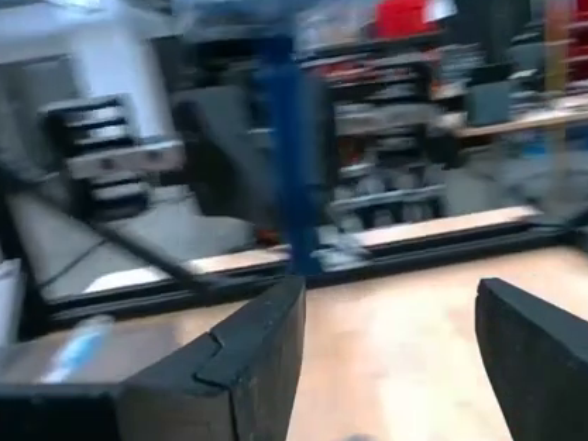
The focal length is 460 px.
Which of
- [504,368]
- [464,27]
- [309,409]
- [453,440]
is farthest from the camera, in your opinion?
[464,27]

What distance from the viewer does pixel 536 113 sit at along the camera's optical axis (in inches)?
81.51

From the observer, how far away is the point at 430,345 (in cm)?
44.7

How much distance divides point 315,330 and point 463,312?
0.553ft

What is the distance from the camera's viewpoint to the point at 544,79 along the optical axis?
2425 millimetres

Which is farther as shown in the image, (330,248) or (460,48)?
(460,48)

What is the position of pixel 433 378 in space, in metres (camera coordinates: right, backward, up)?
(0.127, -0.400, -0.143)

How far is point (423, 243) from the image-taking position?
2.152ft

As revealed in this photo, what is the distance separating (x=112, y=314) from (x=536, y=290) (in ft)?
1.79

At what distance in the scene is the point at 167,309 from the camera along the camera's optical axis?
0.64 m

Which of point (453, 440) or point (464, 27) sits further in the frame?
point (464, 27)

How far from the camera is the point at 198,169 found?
0.21 m

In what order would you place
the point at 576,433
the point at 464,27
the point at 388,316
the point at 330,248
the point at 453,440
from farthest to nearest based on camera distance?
the point at 464,27, the point at 330,248, the point at 388,316, the point at 453,440, the point at 576,433

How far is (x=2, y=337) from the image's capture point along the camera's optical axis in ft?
1.88

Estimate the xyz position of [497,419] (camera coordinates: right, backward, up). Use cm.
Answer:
(15.8, -33.8, -15.5)

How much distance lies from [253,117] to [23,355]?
0.36m

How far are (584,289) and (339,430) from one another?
32.7cm

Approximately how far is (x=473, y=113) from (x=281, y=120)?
2.03m

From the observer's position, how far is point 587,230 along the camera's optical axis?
22.93 inches

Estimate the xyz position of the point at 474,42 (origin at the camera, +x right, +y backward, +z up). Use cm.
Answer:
(139.6, -335.4, 137.3)

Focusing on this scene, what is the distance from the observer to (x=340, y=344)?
1.587 ft

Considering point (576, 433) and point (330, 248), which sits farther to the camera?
point (330, 248)

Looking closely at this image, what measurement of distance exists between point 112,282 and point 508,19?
361.0cm
